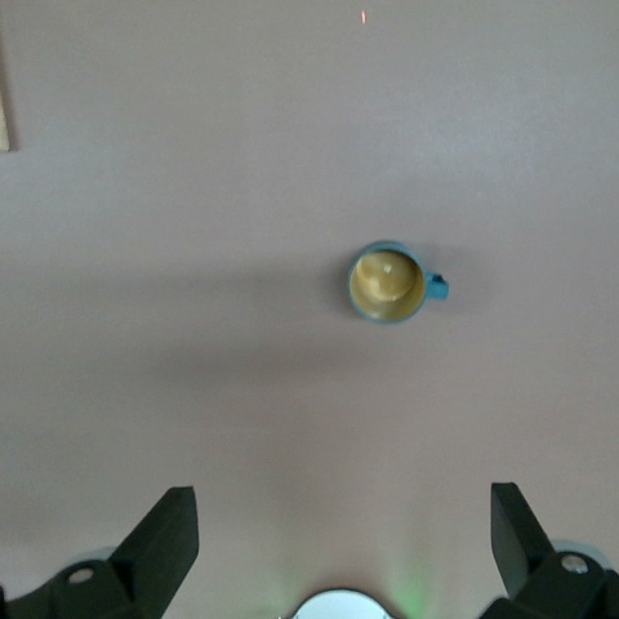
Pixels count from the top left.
How far are you from the cup? Measure from the fingertips.
44.6 cm
